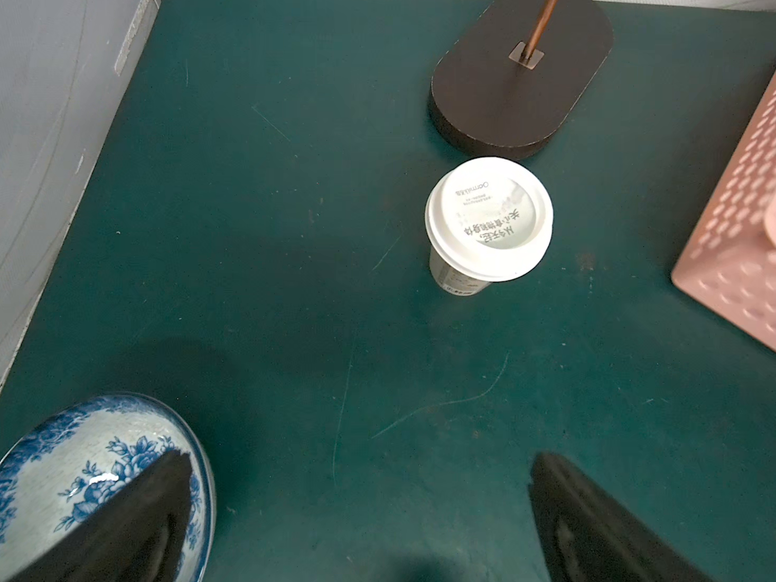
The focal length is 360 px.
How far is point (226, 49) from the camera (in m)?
0.358
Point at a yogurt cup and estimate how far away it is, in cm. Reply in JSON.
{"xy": [489, 213], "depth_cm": 20.6}
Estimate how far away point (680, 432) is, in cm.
22.6
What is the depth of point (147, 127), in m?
0.323
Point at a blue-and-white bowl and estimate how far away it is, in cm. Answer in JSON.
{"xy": [91, 448], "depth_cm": 20.7}
